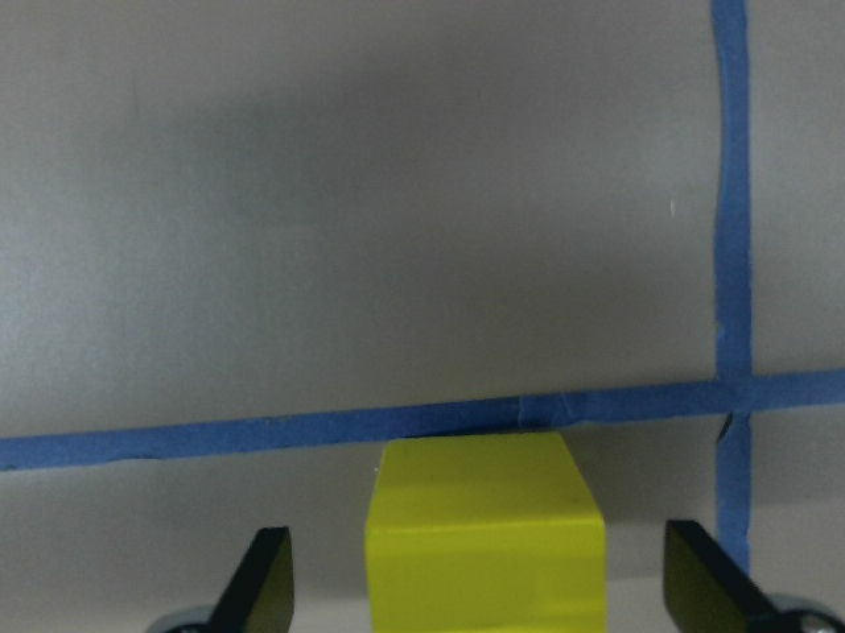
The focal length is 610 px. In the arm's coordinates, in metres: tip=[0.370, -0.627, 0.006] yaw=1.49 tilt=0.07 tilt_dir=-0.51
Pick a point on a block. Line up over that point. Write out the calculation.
Block: at (485, 524)
Where the gripper would land: (473, 537)
Gap right in the picture: about 0.001 m
Gap up in the picture: about 0.022 m
Picture right, in the arm's axes = (cos(yaw), sin(yaw)) = (cos(1.49), sin(1.49)) = (0.081, 0.997)
Picture up, in the arm's axes = (-sin(yaw), cos(yaw)) = (-0.997, 0.081)
Move = gap right * picture right + gap up * picture up = 0.001 * (0.081, 0.997) + 0.022 * (-0.997, 0.081) = (-0.022, 0.003) m
Target = tip + move = (0.370, -0.627) + (-0.022, 0.003) = (0.348, -0.624) m
Distance to move = sqrt((-0.022)^2 + 0.003^2) = 0.022 m
Lined up before the move (within 0.02 m)? 0.022 >= 0.02, so no
